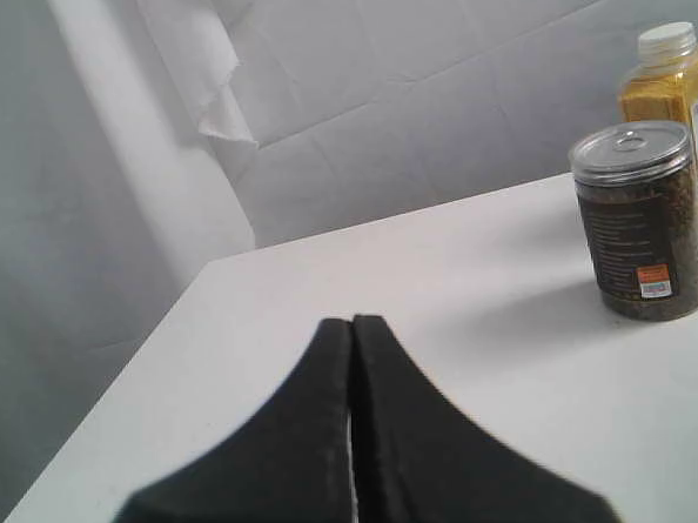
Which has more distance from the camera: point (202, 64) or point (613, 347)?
point (202, 64)

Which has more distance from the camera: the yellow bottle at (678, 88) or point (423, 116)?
point (423, 116)

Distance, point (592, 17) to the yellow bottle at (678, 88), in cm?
35.3 centimetres

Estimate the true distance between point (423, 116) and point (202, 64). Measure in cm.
32.3 centimetres

